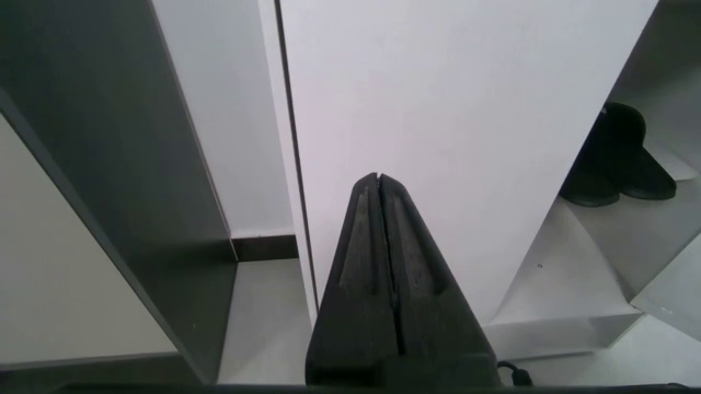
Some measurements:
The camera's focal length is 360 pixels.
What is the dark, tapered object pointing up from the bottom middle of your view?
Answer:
The gripper's closed fingers
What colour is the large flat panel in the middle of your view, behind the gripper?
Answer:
White
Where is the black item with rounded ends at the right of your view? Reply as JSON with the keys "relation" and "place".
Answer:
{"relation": "in", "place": "white open compartment"}
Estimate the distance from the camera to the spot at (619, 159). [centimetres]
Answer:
44
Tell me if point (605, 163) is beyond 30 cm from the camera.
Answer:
yes
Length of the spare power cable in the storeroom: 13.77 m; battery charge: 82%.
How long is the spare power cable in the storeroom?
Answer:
The spare power cable in the storeroom is 13.77 m long.
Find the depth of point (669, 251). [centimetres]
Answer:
47
